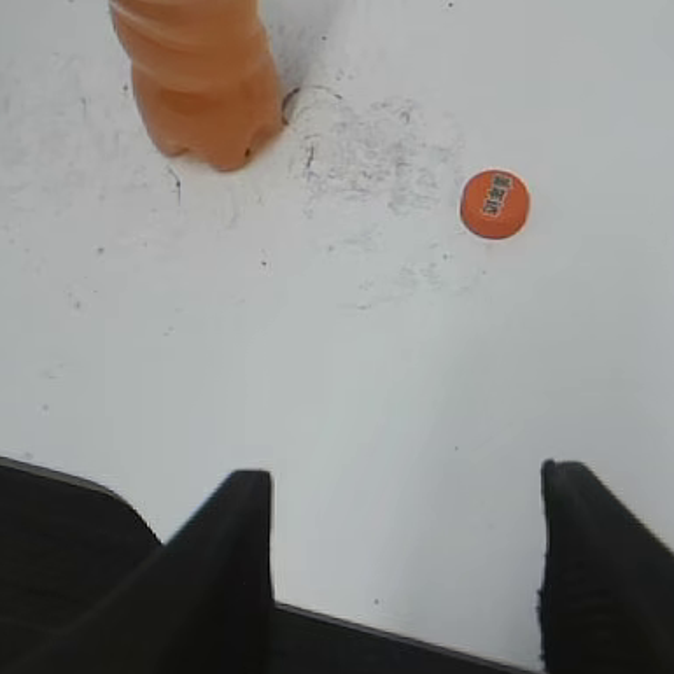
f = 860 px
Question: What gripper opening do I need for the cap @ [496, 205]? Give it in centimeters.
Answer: about 2.9 centimeters

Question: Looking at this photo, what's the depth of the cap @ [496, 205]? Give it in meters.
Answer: about 0.357 meters

